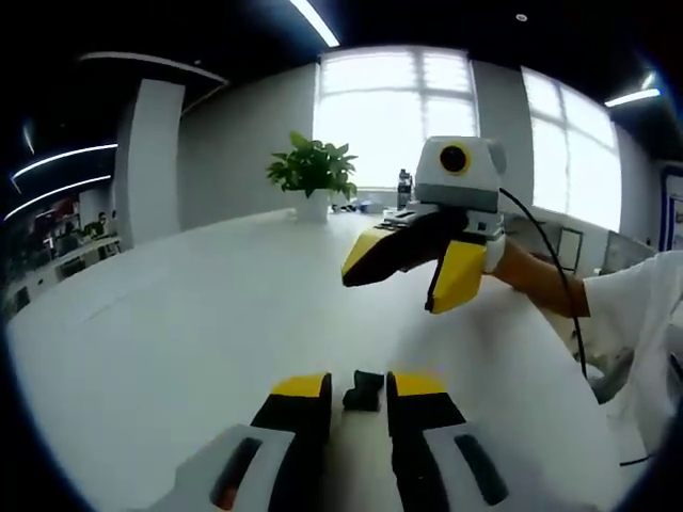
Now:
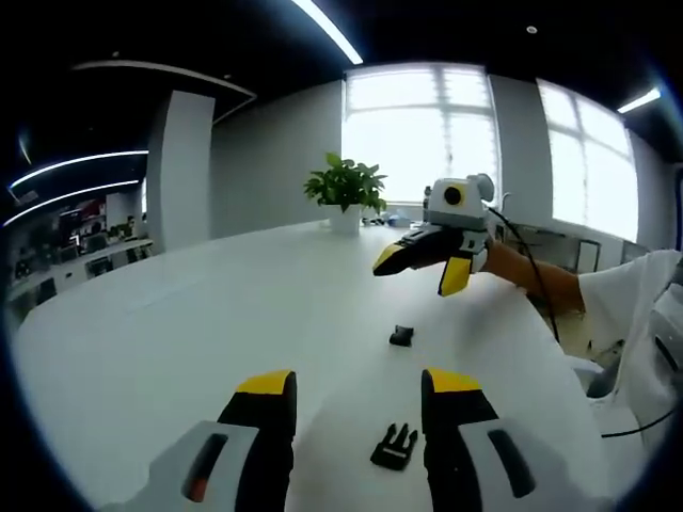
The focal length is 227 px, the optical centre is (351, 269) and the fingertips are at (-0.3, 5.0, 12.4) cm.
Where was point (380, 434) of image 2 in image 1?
out of view
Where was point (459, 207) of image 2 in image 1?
[463, 176]
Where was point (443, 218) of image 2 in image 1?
[439, 192]
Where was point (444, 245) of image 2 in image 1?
[441, 231]
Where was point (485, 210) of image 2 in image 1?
[496, 184]
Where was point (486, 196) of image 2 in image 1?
[498, 164]
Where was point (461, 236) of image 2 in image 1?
[465, 217]
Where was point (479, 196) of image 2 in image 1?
[491, 162]
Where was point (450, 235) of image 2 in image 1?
[450, 215]
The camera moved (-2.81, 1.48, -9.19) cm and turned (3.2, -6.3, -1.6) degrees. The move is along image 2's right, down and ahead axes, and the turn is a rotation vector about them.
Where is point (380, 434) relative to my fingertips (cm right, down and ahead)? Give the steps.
Match in image 1: out of view, so can't triangulate
Depth ≈ 11.5 cm
Right of the camera ≈ 1.8 cm
Down from the camera ≈ 10.5 cm
Offset = (right, down, depth) − fingertips = (1.8, 10.5, 11.5) − (-0.3, 5.0, 12.4) = (2.1, 5.5, -0.9) cm
Between the fingers? no
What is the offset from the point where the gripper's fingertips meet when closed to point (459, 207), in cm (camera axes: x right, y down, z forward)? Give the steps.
Match in image 1: (463, 176)
Lens distortion: too large to triangulate
Depth ≈ 24.9 cm
Right of the camera ≈ 13.2 cm
Down from the camera ≈ -7.6 cm
Offset = (right, down, depth) − fingertips = (13.2, -7.6, 24.9) − (-0.3, 5.0, 12.4) = (13.5, -12.6, 12.5) cm
Between the fingers? no
